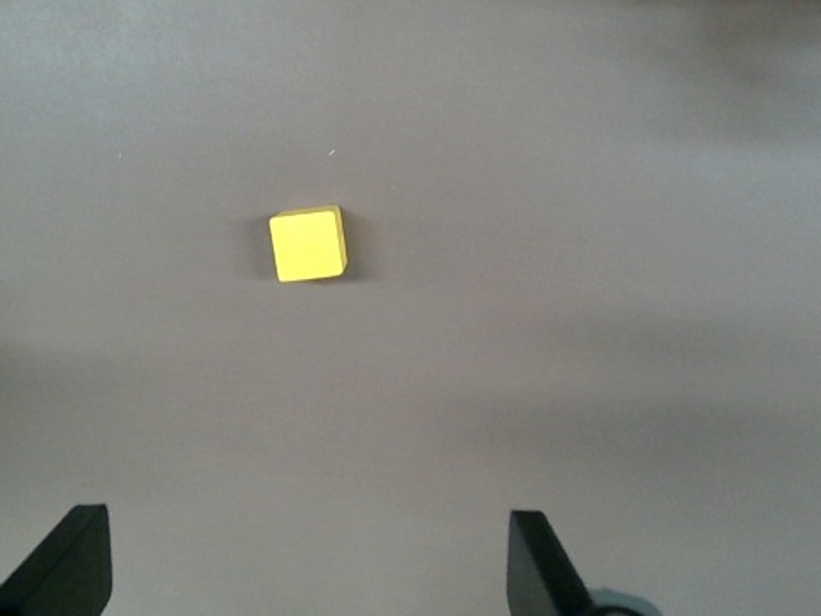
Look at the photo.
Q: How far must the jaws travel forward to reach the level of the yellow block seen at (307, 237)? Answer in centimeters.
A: Estimated 35.0cm.
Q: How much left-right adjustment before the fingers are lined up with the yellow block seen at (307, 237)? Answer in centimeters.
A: 2.5cm left, approximately.
